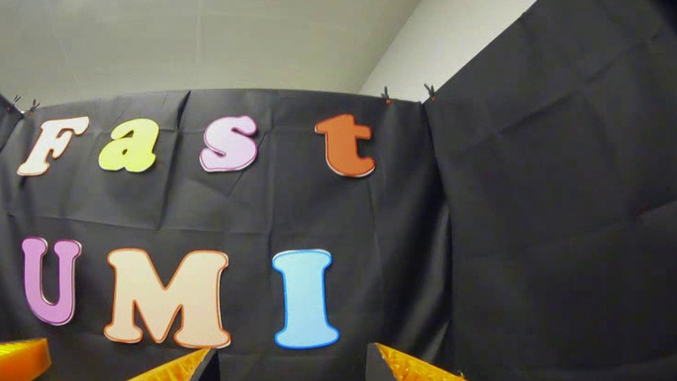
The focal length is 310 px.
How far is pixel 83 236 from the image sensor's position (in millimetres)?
630

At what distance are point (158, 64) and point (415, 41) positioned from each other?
209.5cm

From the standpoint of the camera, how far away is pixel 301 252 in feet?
2.621

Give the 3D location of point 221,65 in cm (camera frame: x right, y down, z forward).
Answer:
(-96.8, -126.8, 223.7)

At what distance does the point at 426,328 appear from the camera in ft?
2.587

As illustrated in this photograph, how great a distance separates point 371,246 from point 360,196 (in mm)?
183

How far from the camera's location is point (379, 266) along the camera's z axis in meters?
0.831

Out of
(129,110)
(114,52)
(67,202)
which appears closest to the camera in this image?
(67,202)

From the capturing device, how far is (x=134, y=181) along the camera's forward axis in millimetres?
778

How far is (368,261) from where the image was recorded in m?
0.833

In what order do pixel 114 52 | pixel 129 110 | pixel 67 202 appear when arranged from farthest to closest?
pixel 114 52
pixel 129 110
pixel 67 202

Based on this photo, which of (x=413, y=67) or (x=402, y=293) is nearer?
(x=402, y=293)

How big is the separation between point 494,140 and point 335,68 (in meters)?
2.042

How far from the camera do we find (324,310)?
2.403 feet

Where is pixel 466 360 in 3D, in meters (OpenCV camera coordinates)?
(0.419, 0.565, 0.708)

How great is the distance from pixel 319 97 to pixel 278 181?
46.8 cm

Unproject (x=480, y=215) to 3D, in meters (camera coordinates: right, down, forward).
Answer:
(0.454, 0.079, 0.864)

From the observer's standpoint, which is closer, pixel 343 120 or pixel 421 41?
pixel 343 120

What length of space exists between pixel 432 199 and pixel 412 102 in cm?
53.9

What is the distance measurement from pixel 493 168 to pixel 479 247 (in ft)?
0.928

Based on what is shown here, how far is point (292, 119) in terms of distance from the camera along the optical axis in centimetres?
104.2

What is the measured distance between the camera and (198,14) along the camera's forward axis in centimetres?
166.5

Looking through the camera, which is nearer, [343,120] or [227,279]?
[227,279]
